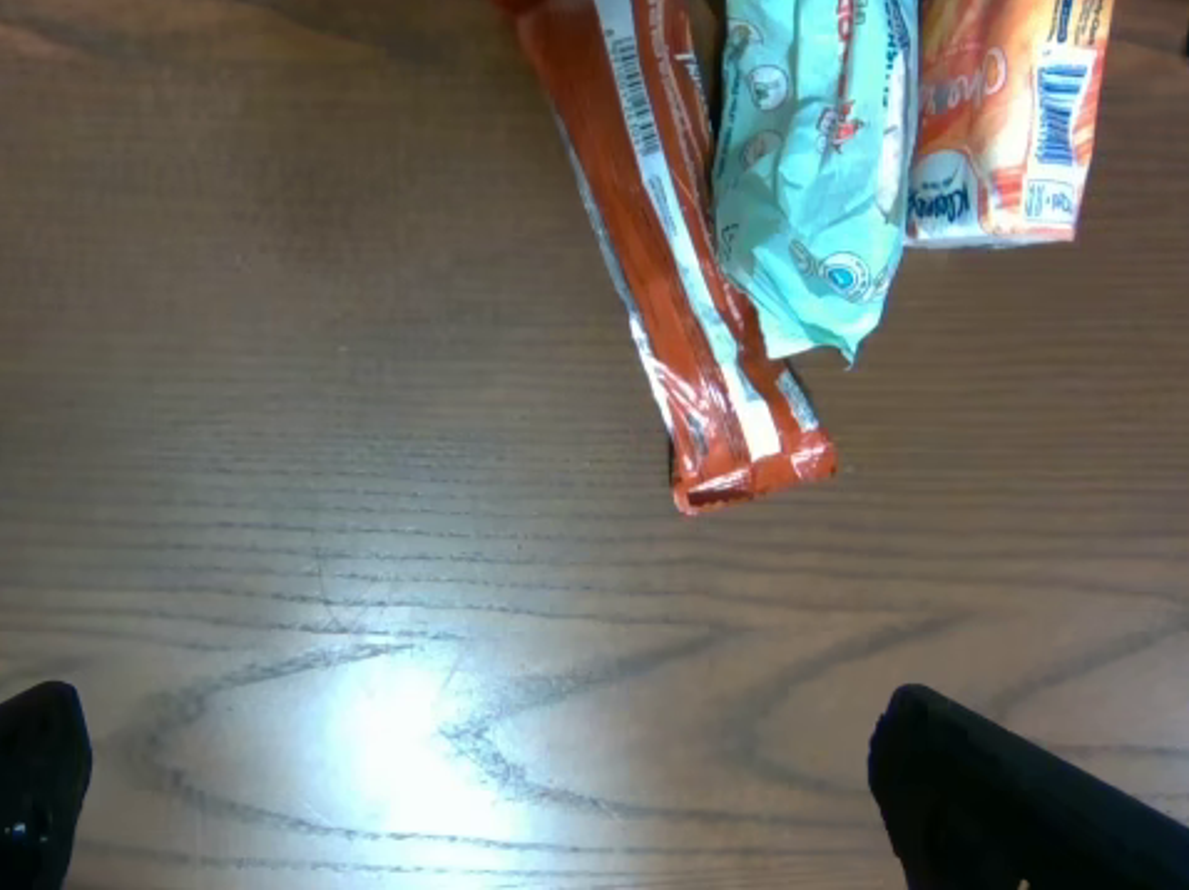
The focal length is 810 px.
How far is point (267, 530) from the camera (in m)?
0.256
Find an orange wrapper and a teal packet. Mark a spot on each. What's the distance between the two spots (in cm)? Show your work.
Orange wrapper: pixel (605, 43), depth: about 21.3 cm
Teal packet: pixel (822, 48), depth: about 20.5 cm
Offset in the image plane: about 5.4 cm
Depth offset = 21.3 - 20.5 = 0.8 cm
Total distance = sqrt(offset in the image plane^2 + depth offset^2) = sqrt(5.4^2 + 0.8^2) = 5.5 cm
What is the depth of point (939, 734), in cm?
8.2
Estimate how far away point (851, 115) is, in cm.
21.1
